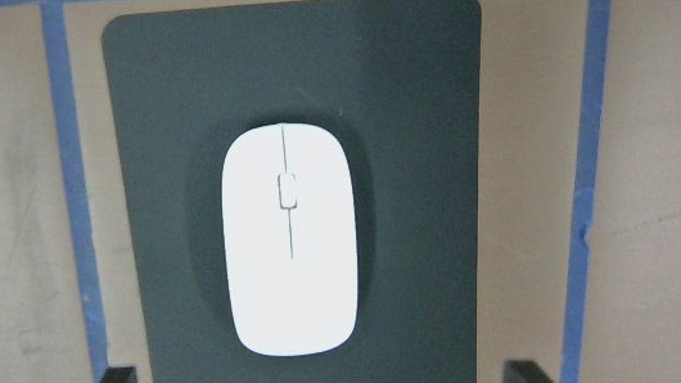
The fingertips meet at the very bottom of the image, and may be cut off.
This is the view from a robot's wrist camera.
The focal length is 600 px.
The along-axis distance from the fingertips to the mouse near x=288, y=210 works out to 10 cm.
